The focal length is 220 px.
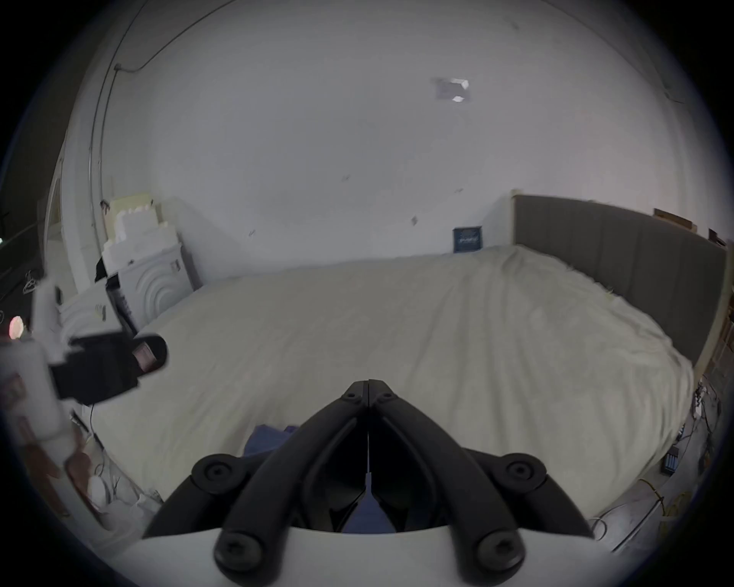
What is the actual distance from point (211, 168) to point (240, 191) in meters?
0.317

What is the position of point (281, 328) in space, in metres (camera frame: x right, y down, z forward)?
(-0.243, 0.099, 0.583)

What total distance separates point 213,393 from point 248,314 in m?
0.378

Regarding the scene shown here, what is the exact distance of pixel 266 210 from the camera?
1.159 meters

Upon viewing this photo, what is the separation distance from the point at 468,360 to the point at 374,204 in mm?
977

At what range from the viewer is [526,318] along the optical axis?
1.445 feet

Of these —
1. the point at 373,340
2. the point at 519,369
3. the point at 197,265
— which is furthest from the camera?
the point at 197,265

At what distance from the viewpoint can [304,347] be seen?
1.608 feet

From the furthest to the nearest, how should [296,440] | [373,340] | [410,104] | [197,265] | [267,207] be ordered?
[197,265], [267,207], [410,104], [373,340], [296,440]

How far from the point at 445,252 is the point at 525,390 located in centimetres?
102.2

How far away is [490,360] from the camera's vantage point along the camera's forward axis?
35.9 cm

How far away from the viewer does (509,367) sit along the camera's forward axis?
333 mm

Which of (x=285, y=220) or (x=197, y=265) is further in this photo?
(x=197, y=265)

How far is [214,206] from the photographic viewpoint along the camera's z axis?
1150 mm

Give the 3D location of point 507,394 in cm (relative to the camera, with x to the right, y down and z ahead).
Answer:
(23.2, 16.5, 28.4)

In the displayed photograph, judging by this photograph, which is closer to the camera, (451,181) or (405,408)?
(405,408)

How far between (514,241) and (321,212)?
1106 millimetres

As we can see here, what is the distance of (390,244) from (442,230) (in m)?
0.309

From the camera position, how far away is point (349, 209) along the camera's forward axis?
113.9cm

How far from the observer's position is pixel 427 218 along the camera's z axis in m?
1.129

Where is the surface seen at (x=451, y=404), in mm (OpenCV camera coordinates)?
(135, 175, 300)

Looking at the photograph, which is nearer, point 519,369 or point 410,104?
point 519,369

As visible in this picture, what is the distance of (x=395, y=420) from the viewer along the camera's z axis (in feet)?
0.238
